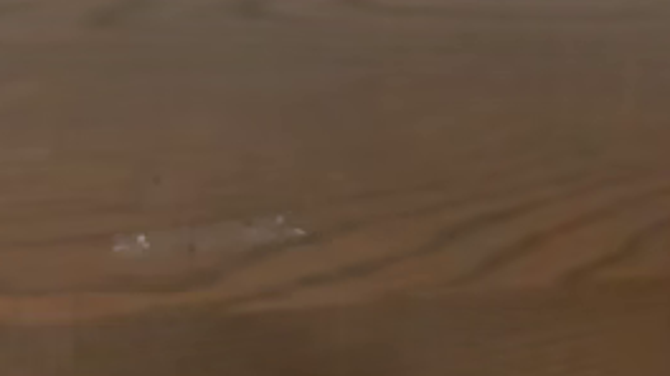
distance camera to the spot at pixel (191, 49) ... 488 millimetres
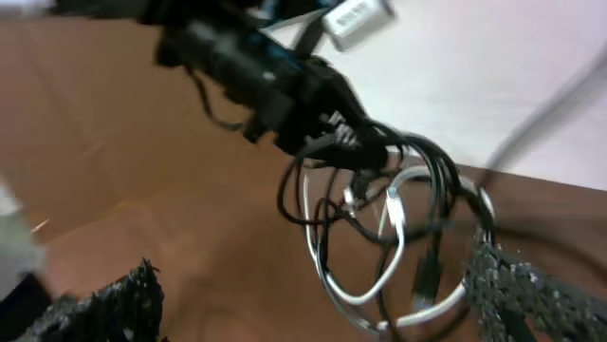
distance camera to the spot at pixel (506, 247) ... 426 millimetres
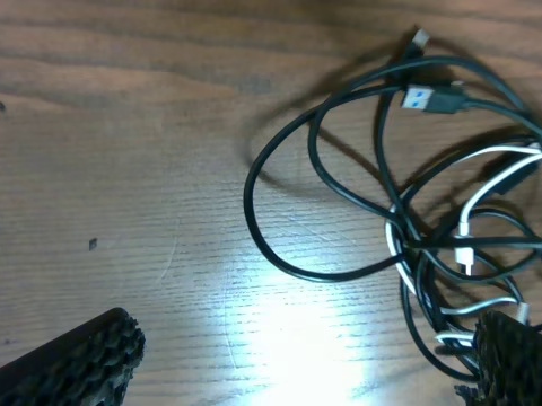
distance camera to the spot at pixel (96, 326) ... 86 millimetres
